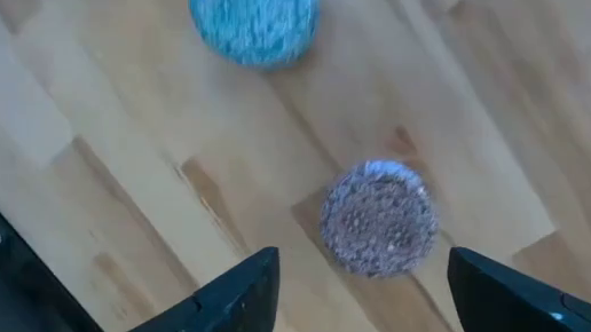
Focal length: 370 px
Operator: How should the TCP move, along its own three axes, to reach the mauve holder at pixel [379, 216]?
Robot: 12 millimeters right, 21 millimeters down, 80 millimeters forward
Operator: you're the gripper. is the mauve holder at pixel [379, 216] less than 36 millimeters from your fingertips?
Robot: no
